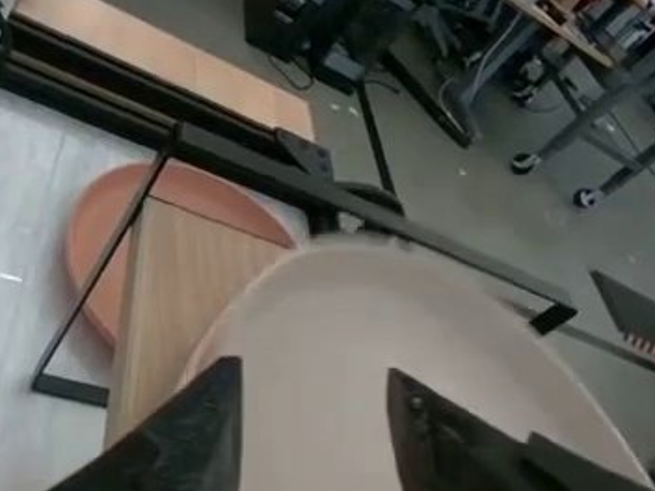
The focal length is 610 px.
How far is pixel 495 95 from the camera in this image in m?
3.920

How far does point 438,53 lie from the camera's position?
147.68 inches

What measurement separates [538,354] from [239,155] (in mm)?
145

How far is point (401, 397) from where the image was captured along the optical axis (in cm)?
9.6

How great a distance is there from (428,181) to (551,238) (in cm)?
80.3

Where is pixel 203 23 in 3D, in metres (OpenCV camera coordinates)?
(-0.500, -0.886, 2.401)

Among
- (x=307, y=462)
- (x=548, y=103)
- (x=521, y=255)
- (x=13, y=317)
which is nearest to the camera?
(x=307, y=462)

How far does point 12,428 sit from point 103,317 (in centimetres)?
8.1

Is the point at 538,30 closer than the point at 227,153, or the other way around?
the point at 227,153

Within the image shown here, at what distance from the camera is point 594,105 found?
128.63 inches

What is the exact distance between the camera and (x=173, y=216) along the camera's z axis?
214mm

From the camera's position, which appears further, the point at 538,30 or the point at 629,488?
the point at 538,30

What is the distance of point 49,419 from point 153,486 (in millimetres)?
262

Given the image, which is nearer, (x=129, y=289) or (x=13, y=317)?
(x=129, y=289)

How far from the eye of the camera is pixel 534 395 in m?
0.250

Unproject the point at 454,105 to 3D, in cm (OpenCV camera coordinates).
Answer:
(67.4, -75.9, 343.4)

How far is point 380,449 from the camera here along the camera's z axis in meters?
0.205

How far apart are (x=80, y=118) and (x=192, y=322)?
0.297 m

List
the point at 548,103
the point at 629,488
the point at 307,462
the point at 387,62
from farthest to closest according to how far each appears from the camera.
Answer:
the point at 548,103
the point at 387,62
the point at 307,462
the point at 629,488

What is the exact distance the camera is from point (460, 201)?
2.763m

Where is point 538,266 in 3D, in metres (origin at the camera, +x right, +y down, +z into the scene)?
(0.920, 0.100, 2.810)

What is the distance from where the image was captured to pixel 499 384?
0.252 meters

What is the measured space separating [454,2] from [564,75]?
2.586 ft
